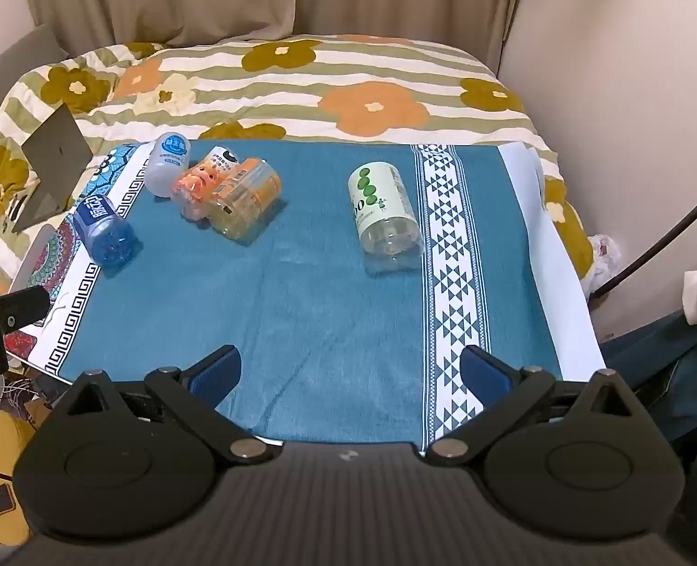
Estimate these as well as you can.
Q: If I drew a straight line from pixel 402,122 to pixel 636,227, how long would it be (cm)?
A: Around 65.6 cm, point to point.
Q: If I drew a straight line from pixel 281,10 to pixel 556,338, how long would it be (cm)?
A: Around 139.1 cm, point to point.
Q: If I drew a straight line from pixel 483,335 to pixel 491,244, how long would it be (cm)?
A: Around 12.1 cm, point to point.
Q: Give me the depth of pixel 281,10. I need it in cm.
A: 99.4 cm, roughly.
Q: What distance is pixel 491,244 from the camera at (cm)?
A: 38.9 cm.
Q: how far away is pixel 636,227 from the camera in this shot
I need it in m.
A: 0.605 m, roughly.
